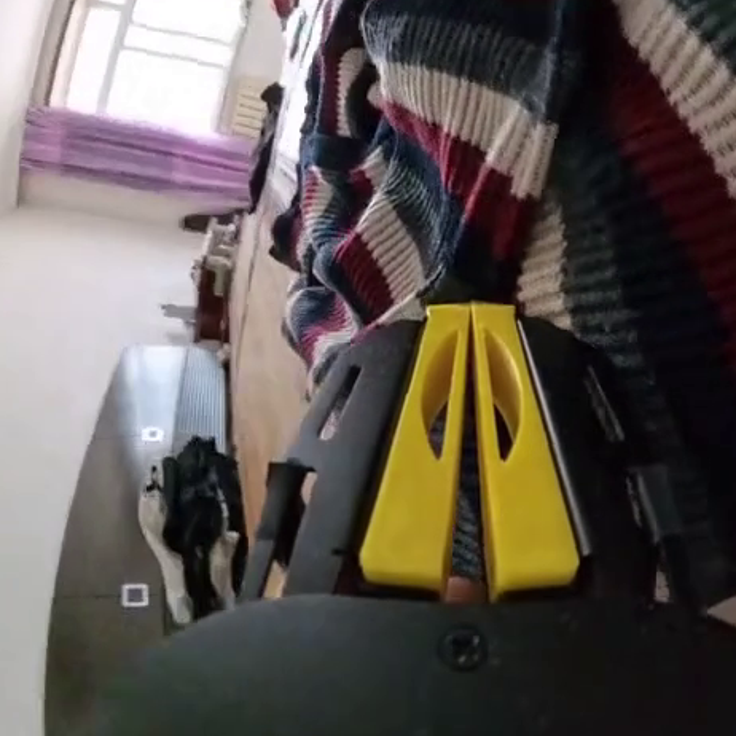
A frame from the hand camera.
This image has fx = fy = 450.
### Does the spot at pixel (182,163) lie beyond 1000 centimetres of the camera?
Nope

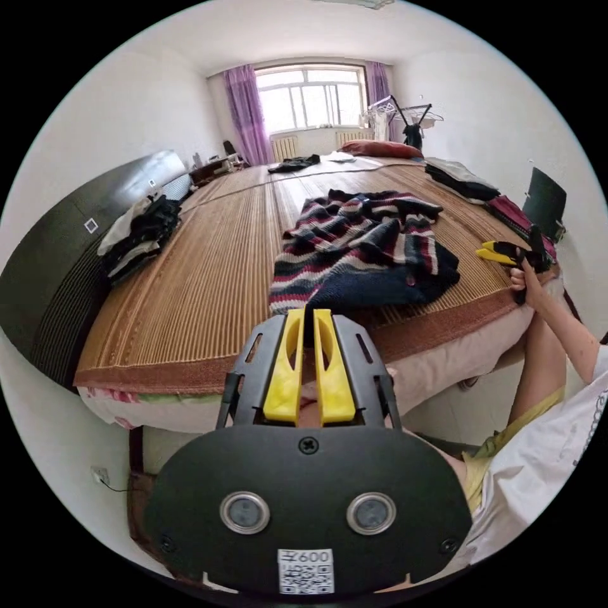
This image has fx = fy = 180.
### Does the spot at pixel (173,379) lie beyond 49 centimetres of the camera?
Nope

